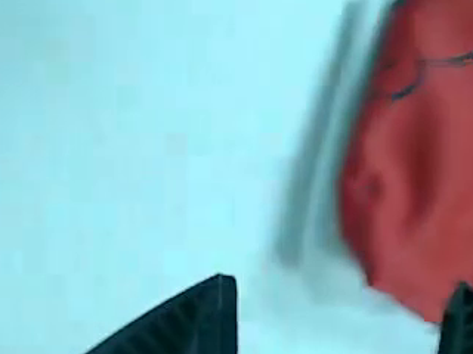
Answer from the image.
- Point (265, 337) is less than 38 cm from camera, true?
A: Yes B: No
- A
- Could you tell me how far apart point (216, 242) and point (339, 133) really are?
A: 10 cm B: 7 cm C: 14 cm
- B
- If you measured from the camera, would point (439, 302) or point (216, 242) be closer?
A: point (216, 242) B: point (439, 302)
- B
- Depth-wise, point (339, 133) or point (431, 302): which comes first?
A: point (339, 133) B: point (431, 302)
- B
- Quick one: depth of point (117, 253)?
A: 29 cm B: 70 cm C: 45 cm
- A
